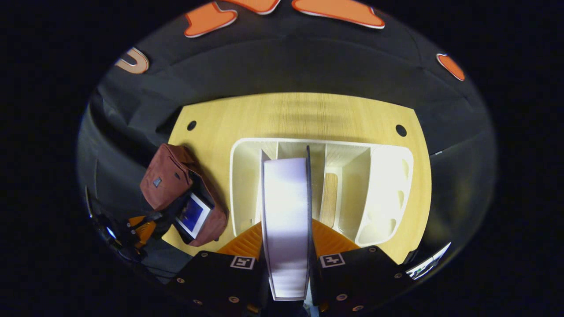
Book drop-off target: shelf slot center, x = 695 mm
Query: What's the distance between the cream plastic bookshelf at (387, 185) and the thick white-edged book at (286, 220) (centimetres)? Tell me briefly.
Result: Roughly 22.2 cm.
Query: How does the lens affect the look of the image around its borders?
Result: The wide fisheye lens curves the scene and leaves dark, black corners around it.
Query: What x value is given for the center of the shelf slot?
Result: The given x value is 695 mm.
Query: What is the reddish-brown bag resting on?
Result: The reddish-brown bag is resting on the light wooden tabletop.
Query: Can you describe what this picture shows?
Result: A fisheye view from a gripper shows its jaws holding a thick, pale-edged object over a cream plastic organizer on a wooden table, with an open reddish-brown bag to the left.
